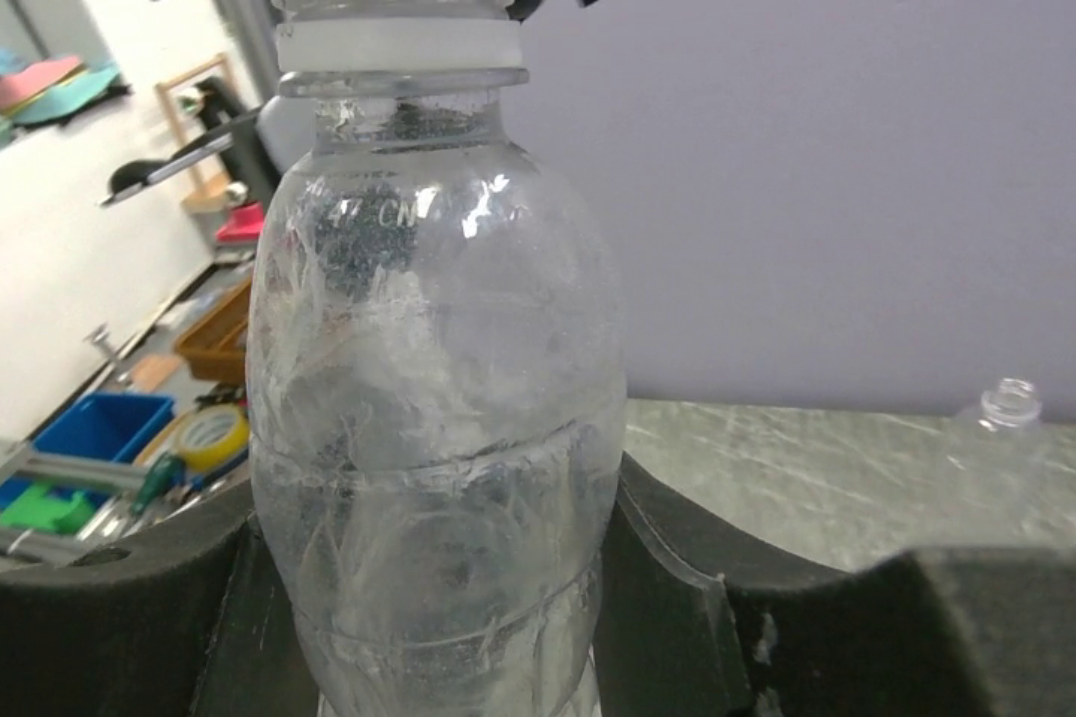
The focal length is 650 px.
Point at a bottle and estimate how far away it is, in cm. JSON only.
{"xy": [437, 357], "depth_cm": 7.5}
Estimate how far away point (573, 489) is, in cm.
8.7
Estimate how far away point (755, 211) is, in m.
0.66
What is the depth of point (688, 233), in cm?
70.0
